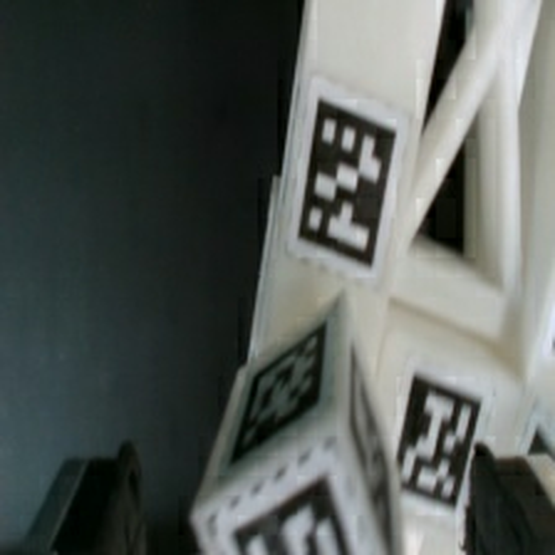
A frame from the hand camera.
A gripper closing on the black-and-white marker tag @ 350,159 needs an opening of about 24 mm.
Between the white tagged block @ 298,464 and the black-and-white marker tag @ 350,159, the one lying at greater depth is the black-and-white marker tag.
